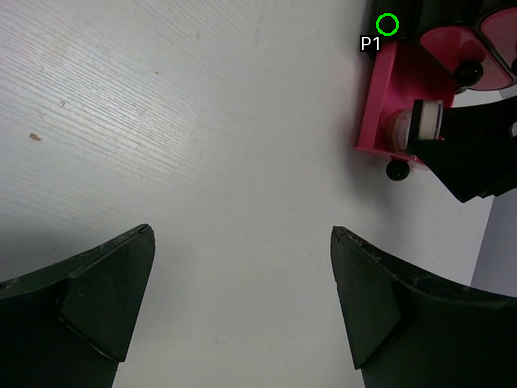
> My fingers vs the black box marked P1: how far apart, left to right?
right 0.162 meters
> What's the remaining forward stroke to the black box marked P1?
around 0.309 meters
